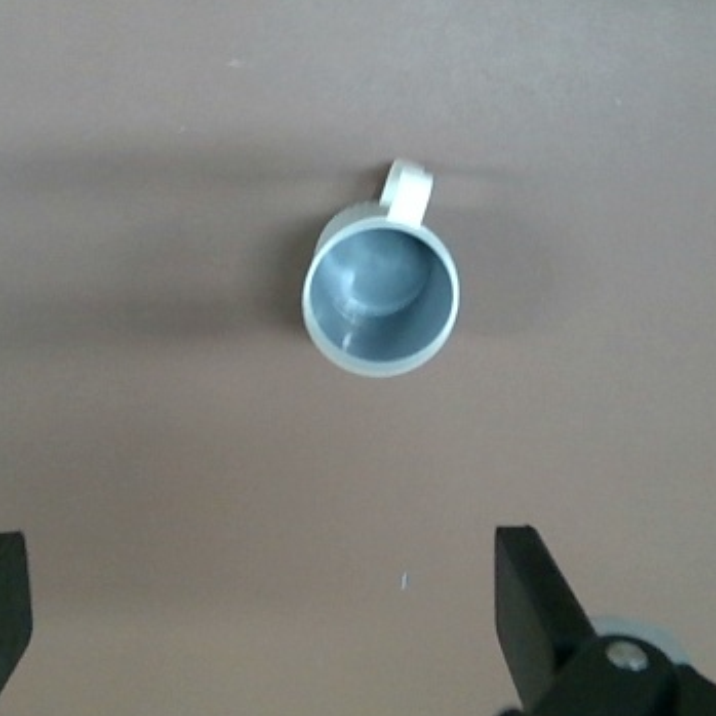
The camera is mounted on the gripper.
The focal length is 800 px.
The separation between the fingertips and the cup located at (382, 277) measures 34.5 cm.
